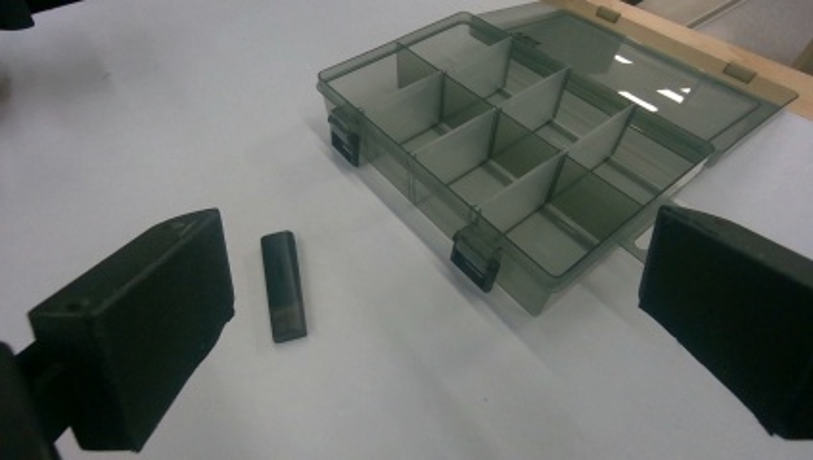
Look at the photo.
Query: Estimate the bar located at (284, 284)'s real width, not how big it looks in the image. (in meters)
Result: 0.016 m.
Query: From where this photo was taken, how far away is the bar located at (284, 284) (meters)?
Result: 0.211 m.
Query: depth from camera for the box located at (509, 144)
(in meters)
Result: 0.250 m.
